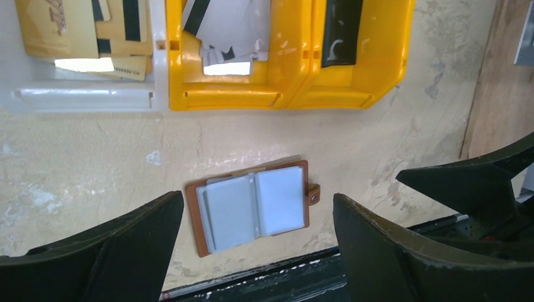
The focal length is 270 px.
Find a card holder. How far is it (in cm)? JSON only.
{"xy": [249, 204], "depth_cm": 34.2}
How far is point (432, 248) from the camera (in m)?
0.075
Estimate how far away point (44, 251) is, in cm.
7.0
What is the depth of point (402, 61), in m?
0.288
